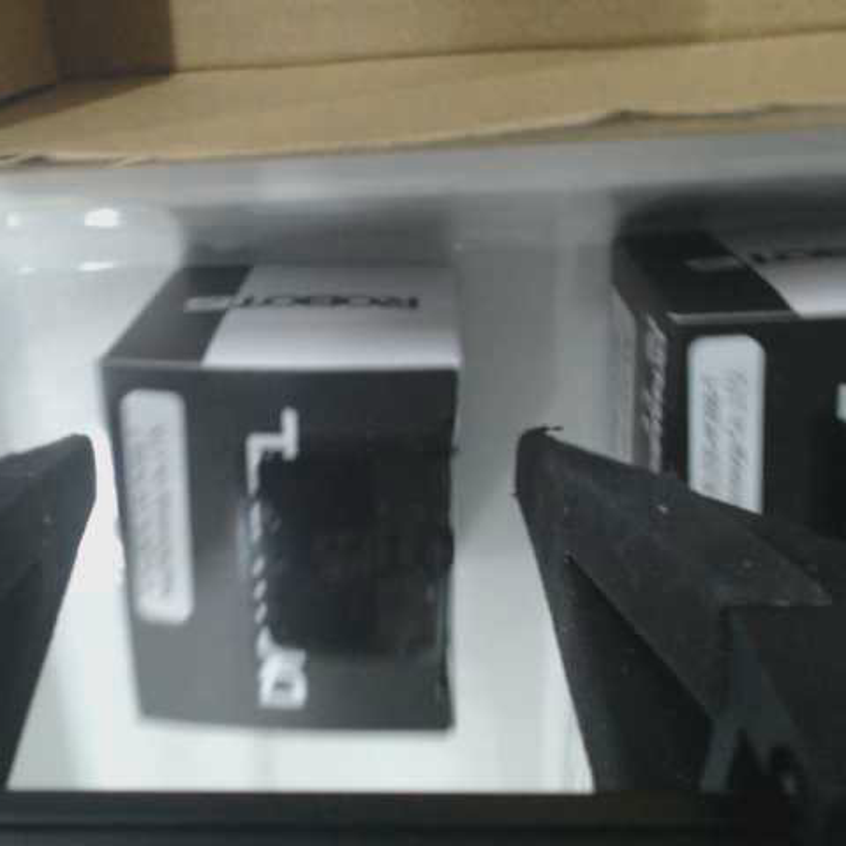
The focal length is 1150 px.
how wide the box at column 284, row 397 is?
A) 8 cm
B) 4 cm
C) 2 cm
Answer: B
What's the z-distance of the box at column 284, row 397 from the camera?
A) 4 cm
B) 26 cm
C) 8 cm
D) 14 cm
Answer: D
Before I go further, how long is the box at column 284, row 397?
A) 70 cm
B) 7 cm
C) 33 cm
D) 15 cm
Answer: B
